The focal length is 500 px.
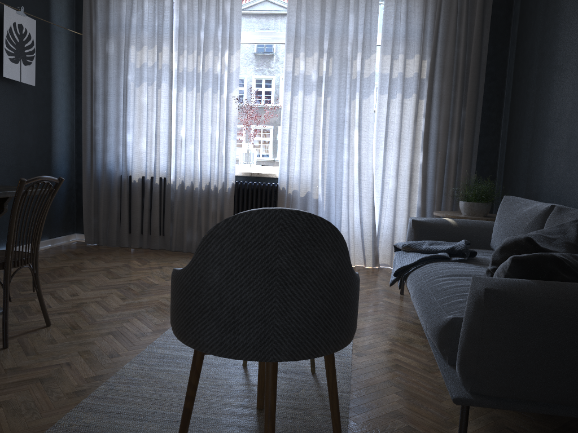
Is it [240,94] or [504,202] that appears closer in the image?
[504,202]

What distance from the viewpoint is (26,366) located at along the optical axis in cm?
218

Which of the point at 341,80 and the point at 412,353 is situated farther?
the point at 341,80

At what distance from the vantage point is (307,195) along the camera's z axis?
4833mm

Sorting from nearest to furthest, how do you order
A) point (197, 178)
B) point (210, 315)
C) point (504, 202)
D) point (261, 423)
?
point (210, 315) → point (261, 423) → point (504, 202) → point (197, 178)

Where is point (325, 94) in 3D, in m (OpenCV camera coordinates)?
(0.34, -1.21, 4.66)

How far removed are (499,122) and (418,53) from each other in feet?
3.27

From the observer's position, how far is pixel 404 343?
2717 mm

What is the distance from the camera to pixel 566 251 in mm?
1947

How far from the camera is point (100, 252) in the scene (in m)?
4.82

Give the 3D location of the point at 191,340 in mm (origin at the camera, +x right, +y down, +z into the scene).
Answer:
(-297, 355, 1527)

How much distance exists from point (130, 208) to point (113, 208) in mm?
176

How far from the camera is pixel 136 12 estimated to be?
491 centimetres

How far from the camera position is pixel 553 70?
11.4 ft

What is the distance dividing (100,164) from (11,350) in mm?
3059

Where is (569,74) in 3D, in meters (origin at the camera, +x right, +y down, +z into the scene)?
(1.79, -0.96, 3.21)

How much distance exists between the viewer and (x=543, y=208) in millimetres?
2630

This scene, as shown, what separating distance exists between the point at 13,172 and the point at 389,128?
3.39 m

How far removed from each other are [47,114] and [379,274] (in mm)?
3492

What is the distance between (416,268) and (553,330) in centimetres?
146

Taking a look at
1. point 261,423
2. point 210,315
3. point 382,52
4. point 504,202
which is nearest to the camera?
point 210,315

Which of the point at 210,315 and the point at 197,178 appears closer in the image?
the point at 210,315

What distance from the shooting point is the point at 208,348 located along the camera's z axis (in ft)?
4.89
